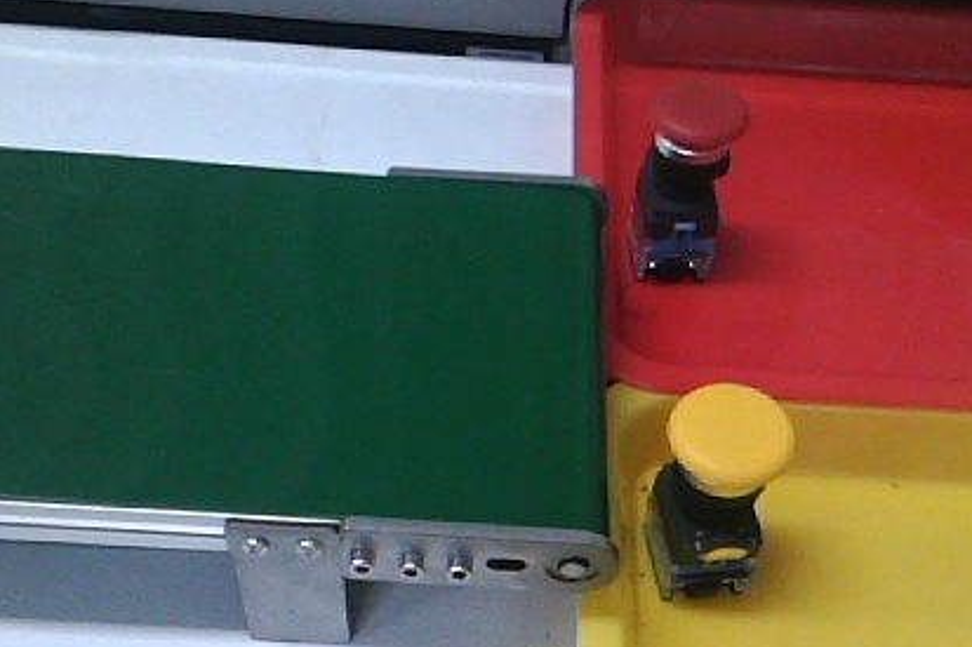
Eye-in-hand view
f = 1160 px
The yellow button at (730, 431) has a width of 3.6 cm.
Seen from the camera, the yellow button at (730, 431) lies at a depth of 34.6 cm.
